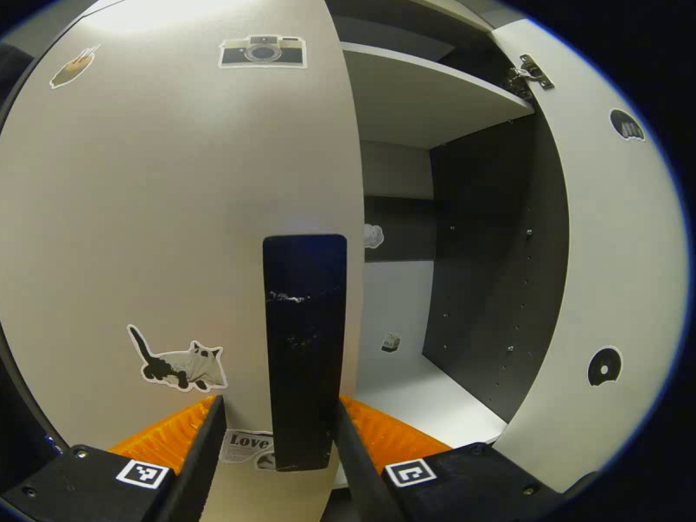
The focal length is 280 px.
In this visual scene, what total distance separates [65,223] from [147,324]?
84 millimetres

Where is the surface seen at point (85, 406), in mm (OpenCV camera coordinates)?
(-172, 116, 97)

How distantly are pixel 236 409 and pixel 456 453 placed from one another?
0.122 metres

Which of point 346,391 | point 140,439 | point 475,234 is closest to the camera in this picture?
point 140,439

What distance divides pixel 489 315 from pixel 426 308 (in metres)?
0.146

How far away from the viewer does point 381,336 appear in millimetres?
454

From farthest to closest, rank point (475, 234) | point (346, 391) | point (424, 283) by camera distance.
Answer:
1. point (424, 283)
2. point (475, 234)
3. point (346, 391)

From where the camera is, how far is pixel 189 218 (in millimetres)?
112

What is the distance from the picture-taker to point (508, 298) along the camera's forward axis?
307 millimetres

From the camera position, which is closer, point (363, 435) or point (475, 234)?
point (363, 435)

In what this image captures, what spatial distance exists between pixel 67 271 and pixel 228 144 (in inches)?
4.77

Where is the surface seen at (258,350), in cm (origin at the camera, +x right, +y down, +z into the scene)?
(-4.4, 5.2, 12.8)

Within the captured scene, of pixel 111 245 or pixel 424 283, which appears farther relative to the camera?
pixel 424 283

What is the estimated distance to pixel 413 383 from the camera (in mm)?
390

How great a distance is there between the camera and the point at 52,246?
0.087m

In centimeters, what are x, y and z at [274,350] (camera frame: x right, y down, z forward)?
(-3.3, 4.8, 12.1)

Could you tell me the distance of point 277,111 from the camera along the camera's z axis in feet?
0.387

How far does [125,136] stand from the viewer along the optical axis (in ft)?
0.314

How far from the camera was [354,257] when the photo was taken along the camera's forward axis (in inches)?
5.33

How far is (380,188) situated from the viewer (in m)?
0.425

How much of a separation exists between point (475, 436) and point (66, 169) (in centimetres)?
48.3

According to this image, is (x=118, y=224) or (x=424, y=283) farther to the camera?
(x=424, y=283)

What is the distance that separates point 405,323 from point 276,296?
0.386 metres
